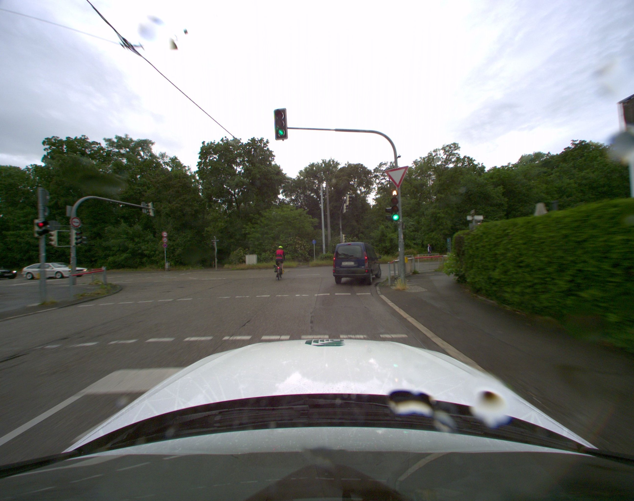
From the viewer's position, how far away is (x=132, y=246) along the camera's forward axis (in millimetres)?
29740

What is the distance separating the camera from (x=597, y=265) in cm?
323

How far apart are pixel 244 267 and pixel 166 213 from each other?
17.3 meters

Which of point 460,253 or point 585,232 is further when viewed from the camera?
point 460,253

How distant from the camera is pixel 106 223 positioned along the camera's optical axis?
33082 mm

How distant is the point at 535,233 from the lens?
4247 mm

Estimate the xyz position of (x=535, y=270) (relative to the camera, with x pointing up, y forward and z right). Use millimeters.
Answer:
(-380, 4258, 3845)

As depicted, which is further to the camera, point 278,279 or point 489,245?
point 278,279

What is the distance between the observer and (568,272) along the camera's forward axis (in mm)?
3698

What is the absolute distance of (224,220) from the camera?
1231 inches

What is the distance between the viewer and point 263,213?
3504 centimetres

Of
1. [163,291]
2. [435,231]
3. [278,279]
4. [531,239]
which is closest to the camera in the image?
[531,239]

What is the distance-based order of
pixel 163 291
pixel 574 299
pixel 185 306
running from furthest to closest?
1. pixel 163 291
2. pixel 185 306
3. pixel 574 299

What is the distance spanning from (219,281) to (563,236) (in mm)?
13489

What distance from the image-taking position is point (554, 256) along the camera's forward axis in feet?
12.8

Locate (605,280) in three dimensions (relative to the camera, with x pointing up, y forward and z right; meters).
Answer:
(-0.42, 3.20, 3.82)

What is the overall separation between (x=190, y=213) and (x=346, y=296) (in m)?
32.9

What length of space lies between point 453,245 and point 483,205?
28969mm

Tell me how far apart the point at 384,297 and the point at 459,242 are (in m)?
2.85

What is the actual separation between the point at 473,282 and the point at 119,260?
3757 centimetres

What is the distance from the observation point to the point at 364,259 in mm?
9693

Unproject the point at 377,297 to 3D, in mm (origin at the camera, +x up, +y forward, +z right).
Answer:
(-1474, 7276, 1708)

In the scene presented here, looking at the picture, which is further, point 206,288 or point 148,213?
point 148,213
